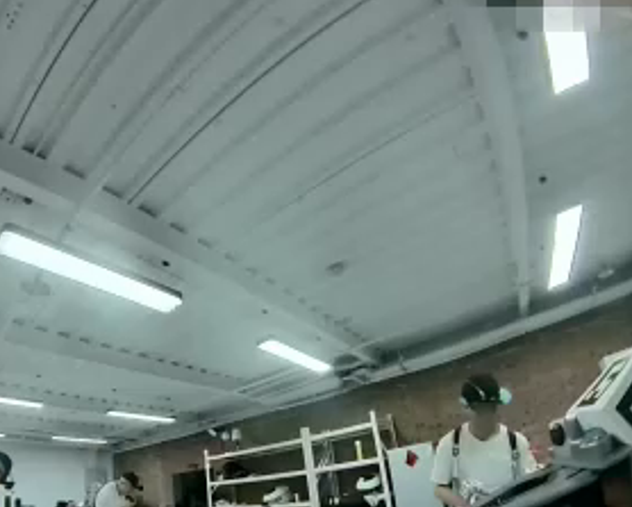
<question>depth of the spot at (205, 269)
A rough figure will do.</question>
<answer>228 cm</answer>
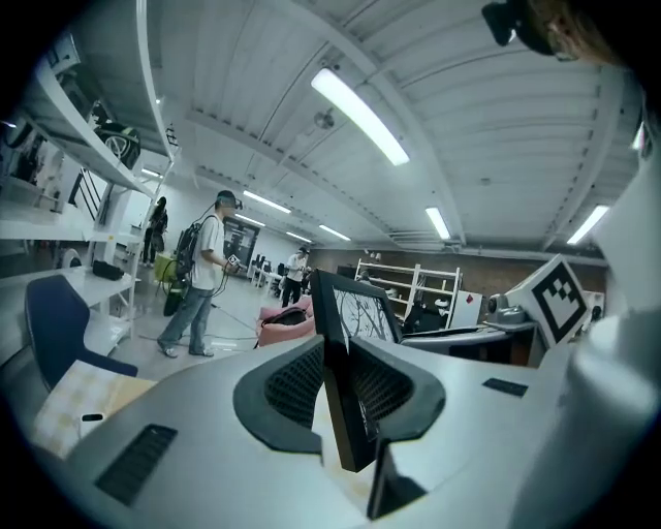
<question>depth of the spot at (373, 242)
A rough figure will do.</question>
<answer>495 cm</answer>
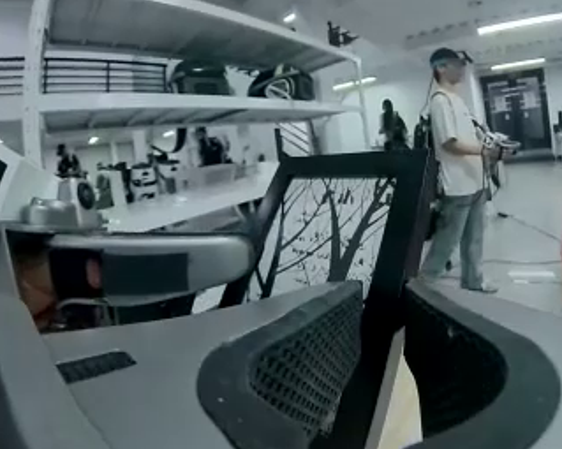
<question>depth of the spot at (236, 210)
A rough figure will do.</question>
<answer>238 cm</answer>
